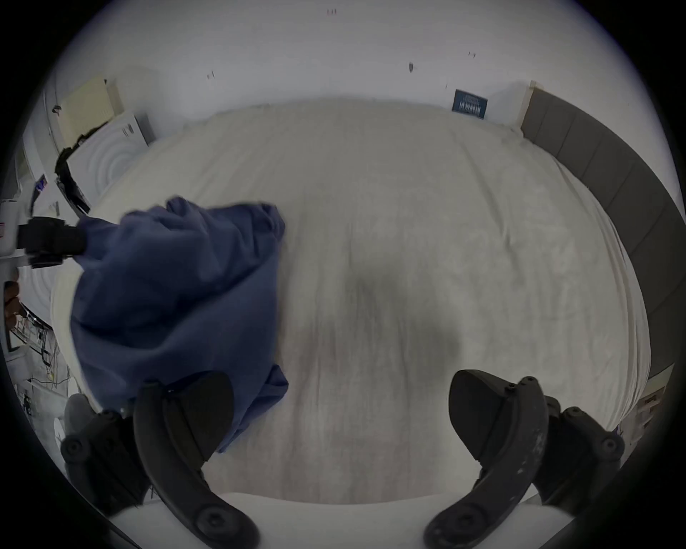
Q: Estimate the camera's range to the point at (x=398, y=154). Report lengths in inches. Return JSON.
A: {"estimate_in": 11.7}
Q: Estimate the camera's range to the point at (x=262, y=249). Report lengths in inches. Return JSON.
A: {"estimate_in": 6.9}
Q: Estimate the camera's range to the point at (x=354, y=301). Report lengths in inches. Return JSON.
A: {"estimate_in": 6.7}
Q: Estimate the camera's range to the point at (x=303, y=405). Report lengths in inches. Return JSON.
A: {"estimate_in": 5.0}
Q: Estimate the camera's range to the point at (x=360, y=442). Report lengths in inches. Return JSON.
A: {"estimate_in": 4.4}
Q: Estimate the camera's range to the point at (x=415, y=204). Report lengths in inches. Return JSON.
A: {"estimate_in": 9.0}
